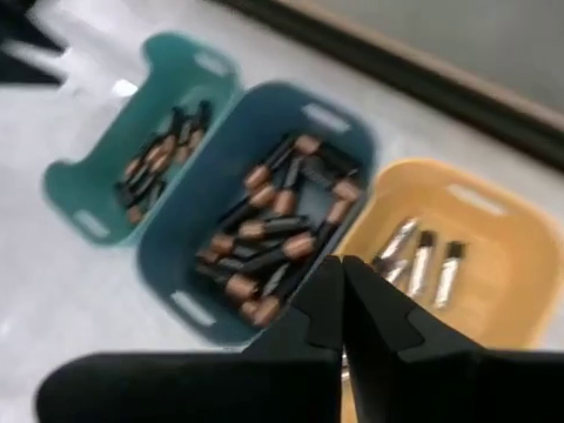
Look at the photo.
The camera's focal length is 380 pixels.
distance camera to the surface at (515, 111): 9.4 in
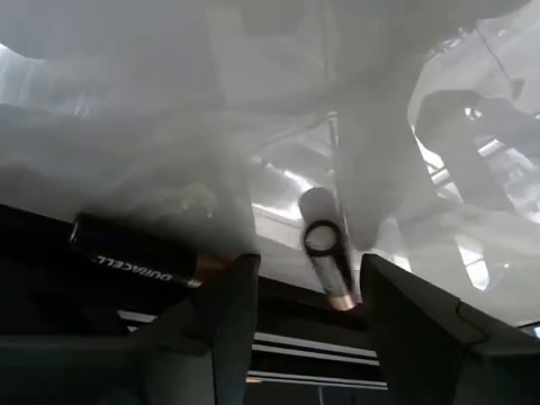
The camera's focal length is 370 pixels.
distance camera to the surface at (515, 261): 5.2 in
